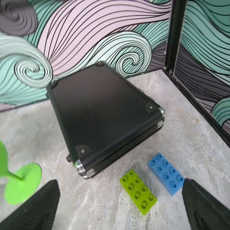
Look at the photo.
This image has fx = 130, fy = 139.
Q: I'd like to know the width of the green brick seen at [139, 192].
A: Approx. 3.3 cm.
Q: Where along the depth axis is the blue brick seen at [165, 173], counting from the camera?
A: Approx. 23.6 cm.
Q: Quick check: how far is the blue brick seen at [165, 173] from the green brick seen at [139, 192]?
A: Approx. 5.8 cm.
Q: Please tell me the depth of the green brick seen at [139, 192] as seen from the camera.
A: Approx. 22.2 cm.
